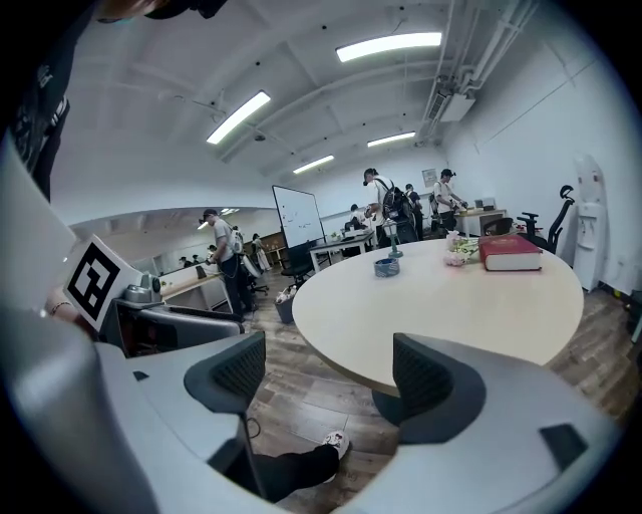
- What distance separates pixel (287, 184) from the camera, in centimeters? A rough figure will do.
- around 544 centimeters
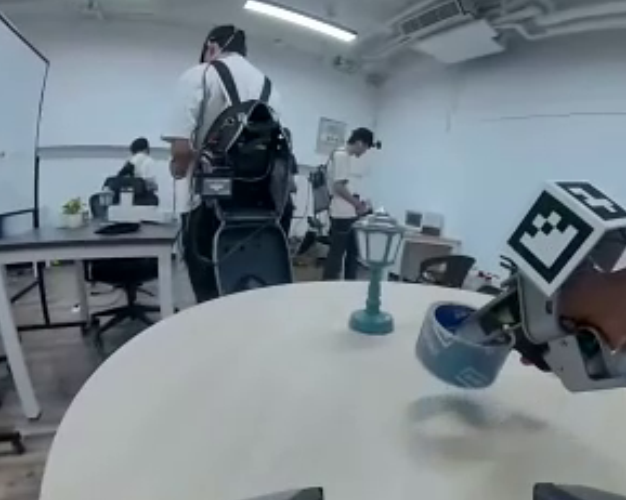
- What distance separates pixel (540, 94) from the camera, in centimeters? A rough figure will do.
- around 282 centimeters
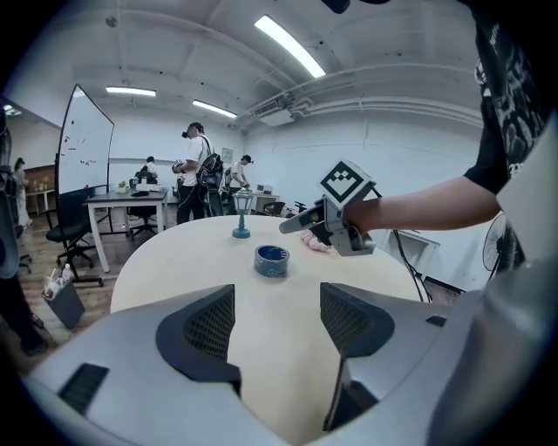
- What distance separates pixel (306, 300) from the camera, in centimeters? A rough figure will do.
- around 25 centimeters
